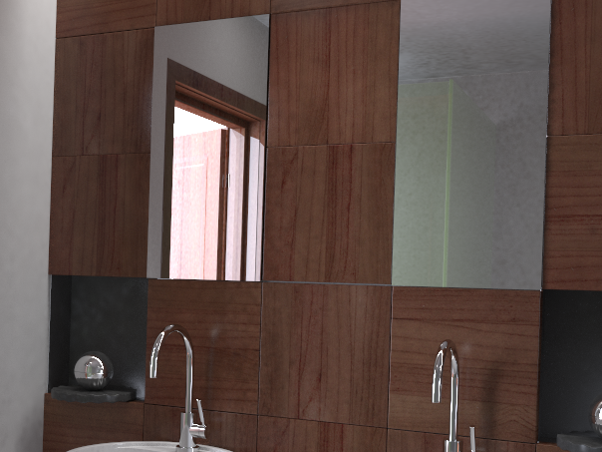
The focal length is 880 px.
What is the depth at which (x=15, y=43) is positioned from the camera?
2.22 metres

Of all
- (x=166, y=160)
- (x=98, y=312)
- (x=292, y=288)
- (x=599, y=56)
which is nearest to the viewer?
(x=599, y=56)

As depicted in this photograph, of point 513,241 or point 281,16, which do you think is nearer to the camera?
point 513,241

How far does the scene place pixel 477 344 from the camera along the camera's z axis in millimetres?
1906

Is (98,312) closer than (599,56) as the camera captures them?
No

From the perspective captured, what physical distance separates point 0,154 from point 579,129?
134 centimetres

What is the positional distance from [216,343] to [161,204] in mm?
379

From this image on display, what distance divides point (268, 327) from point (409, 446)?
423 mm

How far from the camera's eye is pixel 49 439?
2292 millimetres

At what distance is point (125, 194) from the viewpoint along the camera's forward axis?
2.26 meters

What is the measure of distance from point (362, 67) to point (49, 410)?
1.20m

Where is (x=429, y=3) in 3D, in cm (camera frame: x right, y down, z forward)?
(28, -48, 200)

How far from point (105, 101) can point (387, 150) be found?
2.54 ft

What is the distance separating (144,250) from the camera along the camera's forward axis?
2224mm

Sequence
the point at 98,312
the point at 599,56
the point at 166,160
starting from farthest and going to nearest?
the point at 98,312
the point at 166,160
the point at 599,56

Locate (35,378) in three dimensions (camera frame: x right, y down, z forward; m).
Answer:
(-0.70, 0.40, 2.27)

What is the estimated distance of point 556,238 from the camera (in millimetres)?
1867

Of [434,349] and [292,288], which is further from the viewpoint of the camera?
[292,288]

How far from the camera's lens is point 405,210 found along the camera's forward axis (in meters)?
1.98

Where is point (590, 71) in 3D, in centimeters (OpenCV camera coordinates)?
(59, -31, 187)

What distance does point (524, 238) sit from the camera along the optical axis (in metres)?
1.88

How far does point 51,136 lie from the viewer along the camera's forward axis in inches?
92.5

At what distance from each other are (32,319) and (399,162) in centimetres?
103
